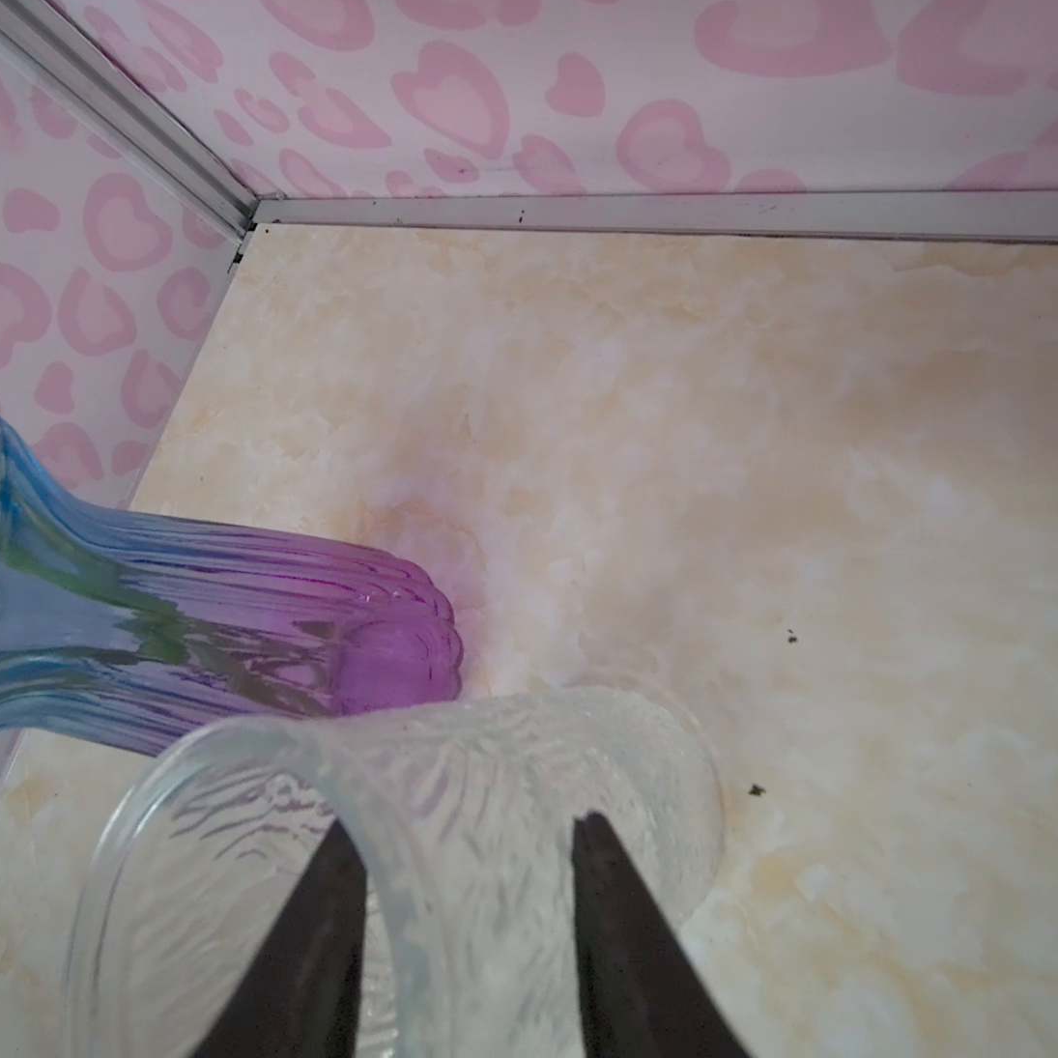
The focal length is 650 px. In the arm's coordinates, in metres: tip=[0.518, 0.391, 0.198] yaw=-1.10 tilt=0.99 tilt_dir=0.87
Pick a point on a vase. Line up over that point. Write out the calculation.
Vase: at (82, 620)
Spot straight below the gripper: (459, 852)
Offset right in the image ≈ -0.119 m
Offset up in the image ≈ 0.047 m
Image right, in the arm's axes = (cos(yaw), sin(yaw)) = (cos(-1.10), sin(-1.10)) = (0.454, -0.891)
Image up, in the arm's axes = (-sin(yaw), cos(yaw)) = (0.891, 0.454)
Move = offset right × image right + offset up × image up = -0.119 × (0.454, -0.891) + 0.047 × (0.891, 0.454) = (-0.012, 0.127) m
Goal = tip + move = (0.518, 0.391) + (-0.012, 0.127) = (0.506, 0.518) m
Length of the move = √((-0.012)² + 0.127²) = 0.128 m
Lined up before the move (within 0.02 m)? 0.128 ≥ 0.02, so no
